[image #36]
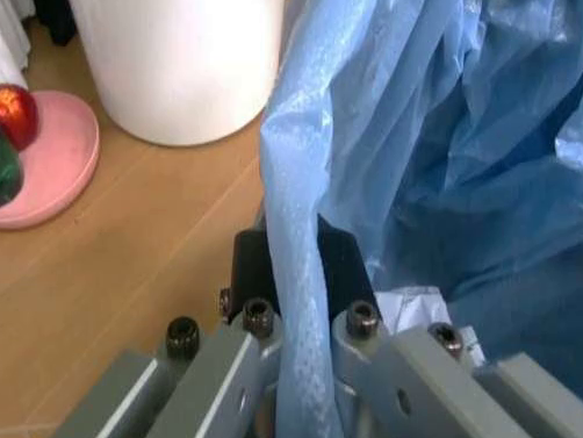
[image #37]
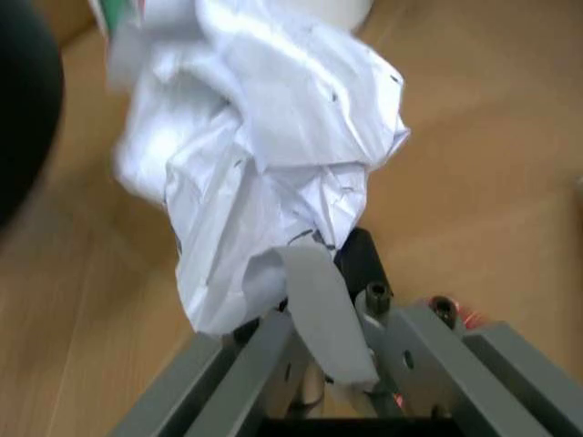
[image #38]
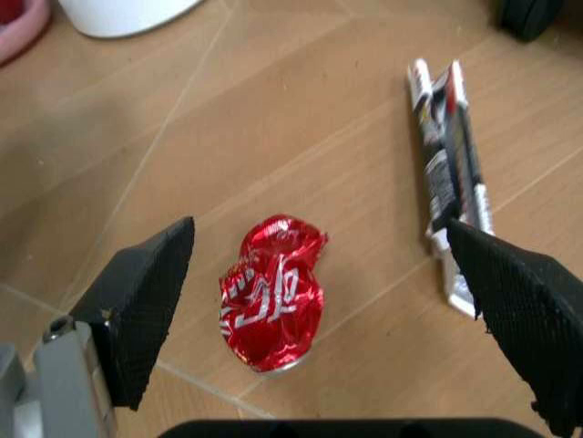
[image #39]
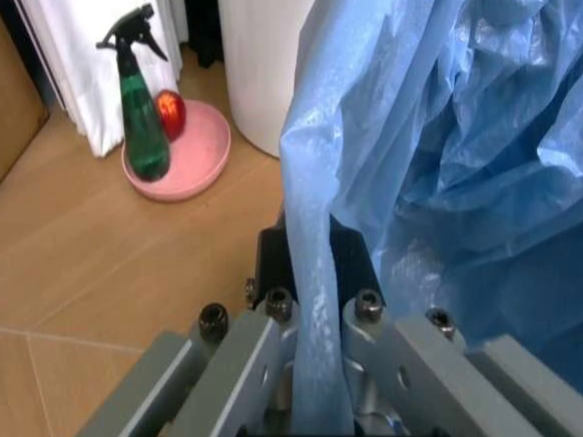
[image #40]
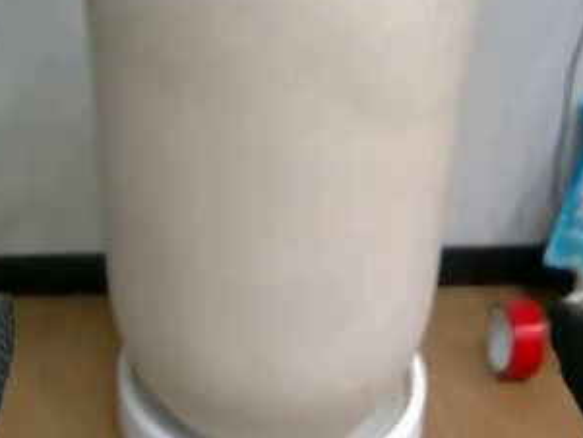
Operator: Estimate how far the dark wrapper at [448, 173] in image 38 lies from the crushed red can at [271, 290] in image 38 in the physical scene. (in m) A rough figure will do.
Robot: 0.16
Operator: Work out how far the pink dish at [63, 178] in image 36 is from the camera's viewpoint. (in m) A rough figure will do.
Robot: 0.56
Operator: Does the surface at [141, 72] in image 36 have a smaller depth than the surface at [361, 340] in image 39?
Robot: Nope
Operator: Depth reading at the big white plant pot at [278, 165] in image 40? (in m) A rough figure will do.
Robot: 0.55
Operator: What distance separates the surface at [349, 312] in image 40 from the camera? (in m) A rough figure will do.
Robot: 0.61
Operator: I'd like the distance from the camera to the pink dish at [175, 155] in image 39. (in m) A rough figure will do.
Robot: 0.65
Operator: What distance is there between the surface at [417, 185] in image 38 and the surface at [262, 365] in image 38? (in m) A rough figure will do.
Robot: 0.20
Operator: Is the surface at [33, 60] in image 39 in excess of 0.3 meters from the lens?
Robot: Yep
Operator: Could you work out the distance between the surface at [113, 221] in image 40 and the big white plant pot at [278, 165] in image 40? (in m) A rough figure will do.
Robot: 0.21
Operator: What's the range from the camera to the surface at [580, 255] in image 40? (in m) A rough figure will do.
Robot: 1.08
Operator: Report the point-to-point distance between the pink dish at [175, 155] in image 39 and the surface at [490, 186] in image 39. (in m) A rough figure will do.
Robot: 0.58
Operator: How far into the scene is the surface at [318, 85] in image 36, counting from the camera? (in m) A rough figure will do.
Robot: 0.09
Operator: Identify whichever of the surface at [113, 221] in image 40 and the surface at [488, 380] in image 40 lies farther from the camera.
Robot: surface at [488, 380] in image 40
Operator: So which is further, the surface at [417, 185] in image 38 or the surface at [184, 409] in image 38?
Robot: surface at [417, 185] in image 38
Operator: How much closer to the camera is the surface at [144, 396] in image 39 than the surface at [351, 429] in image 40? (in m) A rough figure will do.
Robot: 0.62
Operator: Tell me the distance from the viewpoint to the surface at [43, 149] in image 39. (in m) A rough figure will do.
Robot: 0.65
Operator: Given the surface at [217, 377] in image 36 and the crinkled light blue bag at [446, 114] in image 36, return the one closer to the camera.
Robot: surface at [217, 377] in image 36
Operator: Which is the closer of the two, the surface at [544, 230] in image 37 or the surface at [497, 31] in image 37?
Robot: surface at [544, 230] in image 37
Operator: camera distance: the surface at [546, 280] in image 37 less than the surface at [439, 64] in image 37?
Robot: Yep
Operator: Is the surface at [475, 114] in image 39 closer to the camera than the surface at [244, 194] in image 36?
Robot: Yep
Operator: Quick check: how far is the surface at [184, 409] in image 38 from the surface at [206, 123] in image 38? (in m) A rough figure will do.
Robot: 0.26
